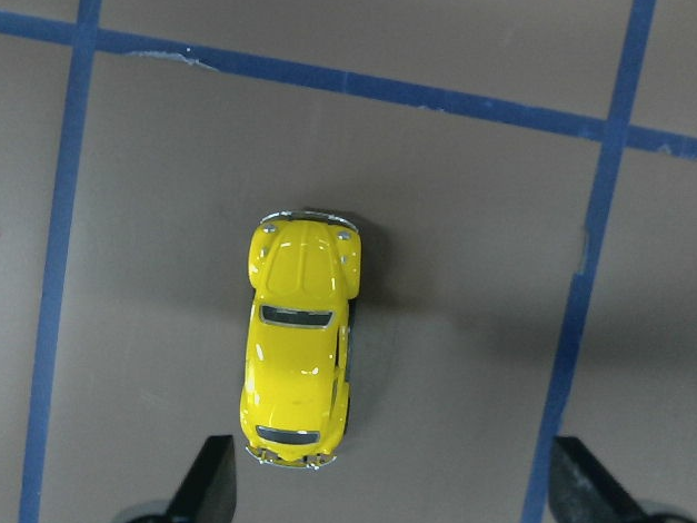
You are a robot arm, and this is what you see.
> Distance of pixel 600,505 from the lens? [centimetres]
It's roughly 11.5 cm from the lens.
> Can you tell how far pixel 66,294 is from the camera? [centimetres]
Estimated at 22.8 cm.
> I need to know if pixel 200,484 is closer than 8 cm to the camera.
no
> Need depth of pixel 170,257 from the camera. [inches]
8.8 in from the camera.
